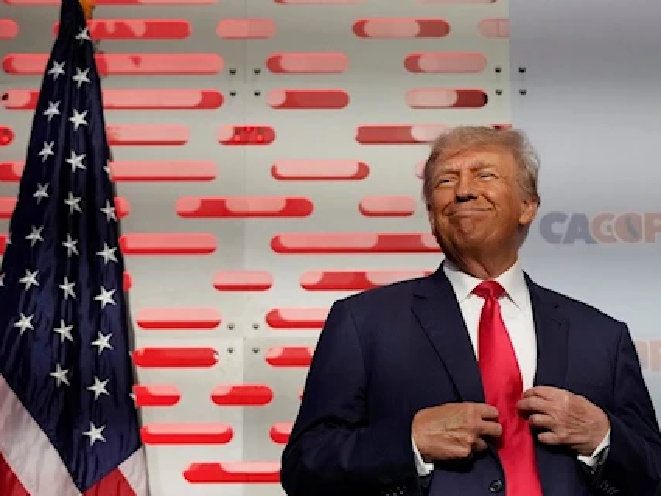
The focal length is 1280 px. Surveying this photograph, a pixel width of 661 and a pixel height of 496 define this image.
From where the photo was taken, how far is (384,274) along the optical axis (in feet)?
10.6

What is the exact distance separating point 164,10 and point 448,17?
748 mm

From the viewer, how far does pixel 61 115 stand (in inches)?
126

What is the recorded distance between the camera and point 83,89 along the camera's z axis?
128 inches

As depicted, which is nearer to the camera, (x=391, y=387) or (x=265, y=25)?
(x=391, y=387)

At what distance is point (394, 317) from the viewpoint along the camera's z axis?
2352 millimetres

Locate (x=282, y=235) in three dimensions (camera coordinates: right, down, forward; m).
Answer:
(-0.12, -0.03, 3.25)

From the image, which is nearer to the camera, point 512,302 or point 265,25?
point 512,302

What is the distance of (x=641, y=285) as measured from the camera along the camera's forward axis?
3.22 metres

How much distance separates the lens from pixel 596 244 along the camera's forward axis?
3.24 m

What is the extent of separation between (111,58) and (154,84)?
0.44 ft

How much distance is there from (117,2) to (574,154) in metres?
1.26

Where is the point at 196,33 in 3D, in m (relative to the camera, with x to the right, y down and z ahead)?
(-0.35, -0.56, 3.35)

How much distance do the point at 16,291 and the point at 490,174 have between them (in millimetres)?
1283

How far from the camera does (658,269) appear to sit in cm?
323

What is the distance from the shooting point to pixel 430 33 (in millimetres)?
3339

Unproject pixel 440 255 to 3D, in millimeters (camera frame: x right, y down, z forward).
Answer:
(278, 20, 3224)

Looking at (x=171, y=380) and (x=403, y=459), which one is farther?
(x=171, y=380)

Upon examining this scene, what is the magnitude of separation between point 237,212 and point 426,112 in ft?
1.81

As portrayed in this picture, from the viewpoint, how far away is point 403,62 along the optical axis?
333cm

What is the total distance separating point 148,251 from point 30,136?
417mm
